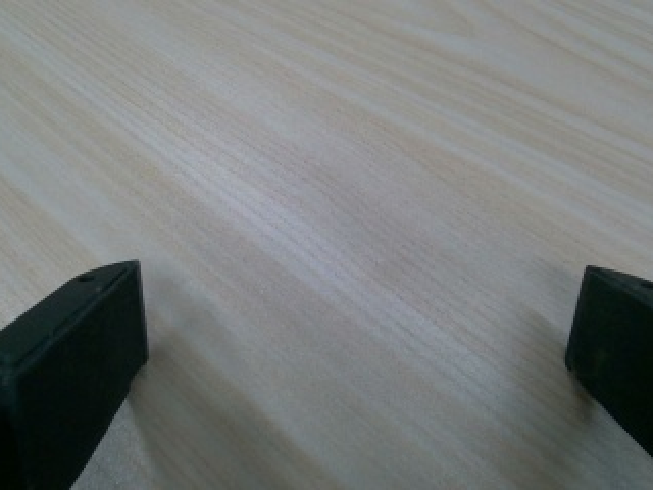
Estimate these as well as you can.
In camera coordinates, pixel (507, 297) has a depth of 10 centimeters.
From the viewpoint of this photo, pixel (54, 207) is 11 centimeters away.
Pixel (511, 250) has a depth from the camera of 11 centimeters.
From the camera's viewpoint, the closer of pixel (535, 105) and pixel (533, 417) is pixel (533, 417).
